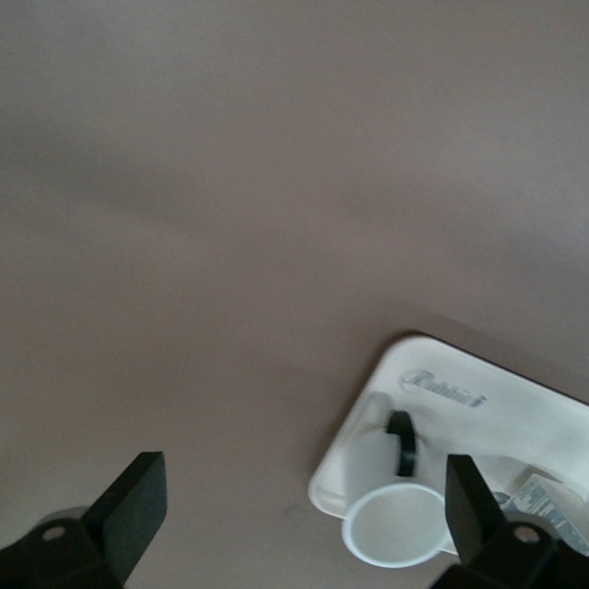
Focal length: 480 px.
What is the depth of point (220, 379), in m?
0.439
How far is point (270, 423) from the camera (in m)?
0.460
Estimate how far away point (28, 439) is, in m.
0.449
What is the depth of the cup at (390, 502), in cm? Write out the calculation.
Real span ≈ 12.1 cm
Opposite edges: (379, 428), (401, 566)
Span in pixels = √((401 - 379)² + (566 - 428)²) = 140 px
Distance from the camera = focal length · real span / span in pixels = 480 · 12.1 / 140 = 41.5 cm
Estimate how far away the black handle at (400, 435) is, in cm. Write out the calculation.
Real span ≈ 6.0 cm
Opposite edges: (395, 410), (410, 476)
Span in pixels = √((410 - 395)² + (476 - 410)²) = 68 px
Distance from the camera = focal length · real span / span in pixels = 480 · 6.0 / 68 = 42.4 cm
